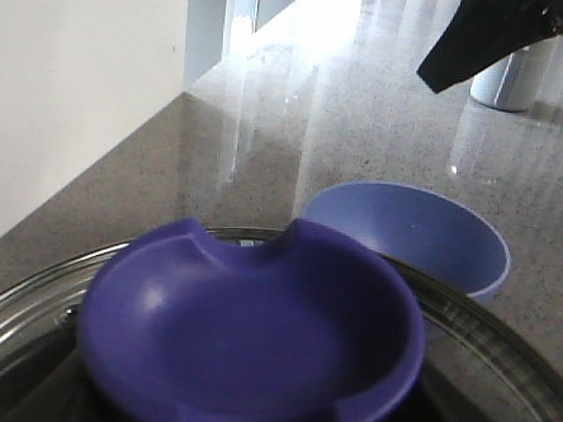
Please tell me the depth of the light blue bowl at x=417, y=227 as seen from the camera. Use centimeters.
51.9 cm
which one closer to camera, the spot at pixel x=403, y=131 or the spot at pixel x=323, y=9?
the spot at pixel x=403, y=131
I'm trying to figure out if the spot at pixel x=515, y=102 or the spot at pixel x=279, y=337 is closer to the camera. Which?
the spot at pixel x=279, y=337
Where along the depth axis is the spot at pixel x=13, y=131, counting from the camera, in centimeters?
47.2 cm
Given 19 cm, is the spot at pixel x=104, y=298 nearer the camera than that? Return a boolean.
true
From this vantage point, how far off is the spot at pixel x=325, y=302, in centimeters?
10.9 cm
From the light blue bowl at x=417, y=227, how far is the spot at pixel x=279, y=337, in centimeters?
43.0 cm
